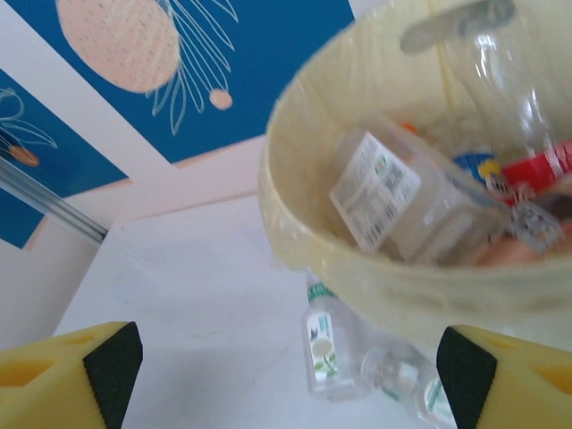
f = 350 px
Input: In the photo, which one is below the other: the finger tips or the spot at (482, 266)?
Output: the finger tips
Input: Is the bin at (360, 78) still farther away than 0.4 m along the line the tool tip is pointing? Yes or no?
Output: no
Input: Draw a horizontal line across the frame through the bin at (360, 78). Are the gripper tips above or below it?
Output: below
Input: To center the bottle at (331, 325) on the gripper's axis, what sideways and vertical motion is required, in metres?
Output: right by 0.051, then down by 0.228
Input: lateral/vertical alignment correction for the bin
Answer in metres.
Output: right by 0.067, then up by 0.039
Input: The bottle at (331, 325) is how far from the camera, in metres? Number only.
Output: 0.410
